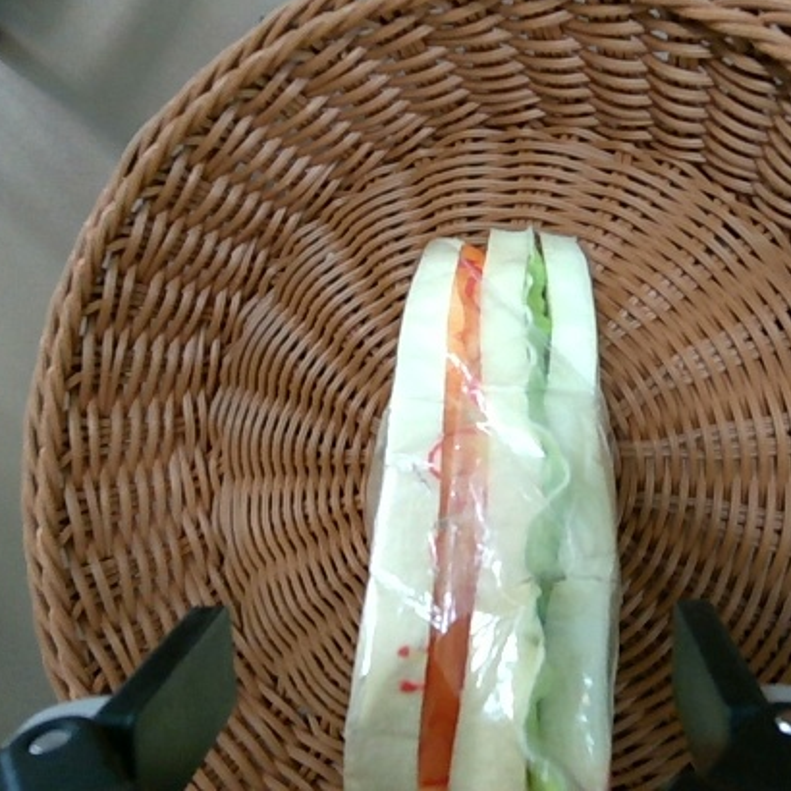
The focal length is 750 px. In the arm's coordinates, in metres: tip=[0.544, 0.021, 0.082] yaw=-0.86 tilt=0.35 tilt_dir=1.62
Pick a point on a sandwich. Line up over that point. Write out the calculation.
Sandwich: at (483, 680)
Spot straight below the gripper: (448, 578)
Offset right in the picture ≈ 0.016 m
Offset up in the picture ≈ -0.009 m
Picture right, in the arm's axes = (cos(yaw), sin(yaw)) = (cos(-0.86), sin(-0.86)) = (0.652, -0.758)
Picture up, in the arm's axes = (-sin(yaw), cos(yaw)) = (0.758, 0.652)
Move = offset right × picture right + offset up × picture up = 0.016 × (0.652, -0.758) + (-0.009) × (0.758, 0.652) = (0.004, -0.018) m
New position = tip + move = (0.544, 0.021) + (0.004, -0.018) = (0.548, 0.003) m
Distance to move = √(0.004² + (-0.018)²) = 0.018 m
Lined up already (within 0.02 m)? 0.018 < 0.02, so yes
